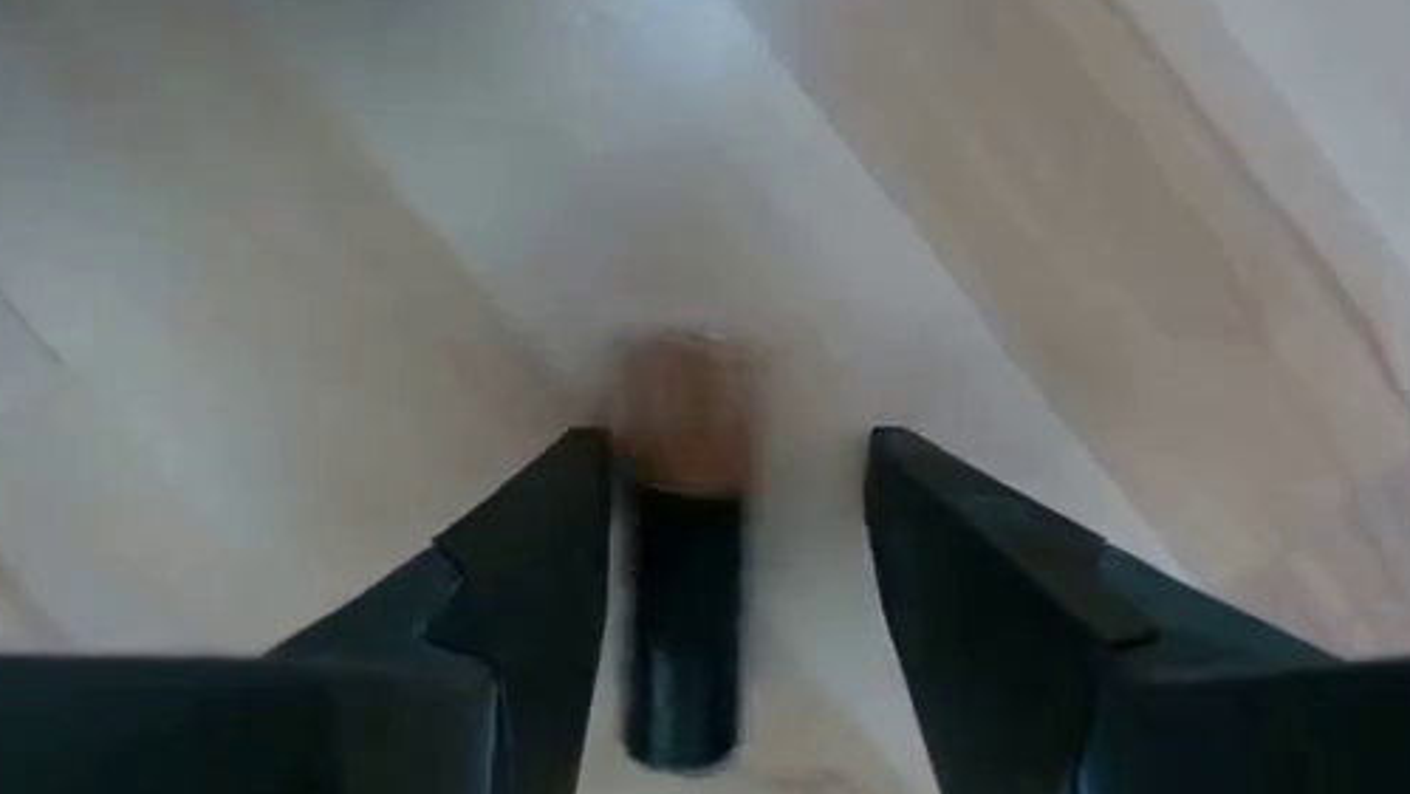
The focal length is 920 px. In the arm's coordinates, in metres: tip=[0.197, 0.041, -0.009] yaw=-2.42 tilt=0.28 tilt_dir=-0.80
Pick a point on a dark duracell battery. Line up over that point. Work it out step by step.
Dark duracell battery: pixel (682, 380)
Where the gripper would land: (730, 476)
Gap right in the picture ≈ -0.006 m
Gap up in the picture ≈ 0.012 m
Picture right, in the arm's axes = (cos(yaw), sin(yaw)) = (cos(-2.42), sin(-2.42)) = (-0.751, -0.661)
Picture up, in the arm's axes = (-sin(yaw), cos(yaw)) = (0.661, -0.751)
Move = gap right × picture right + gap up × picture up = -0.006 × (-0.751, -0.661) + 0.012 × (0.661, -0.751) = (0.012, -0.005) m
New position = tip + move = (0.197, 0.041) + (0.012, -0.005) = (0.209, 0.036) m
Distance to move = √(0.012² + (-0.005)²) = 0.013 m
Lined up before the move (within 0.02 m)? 0.013 < 0.02, so yes
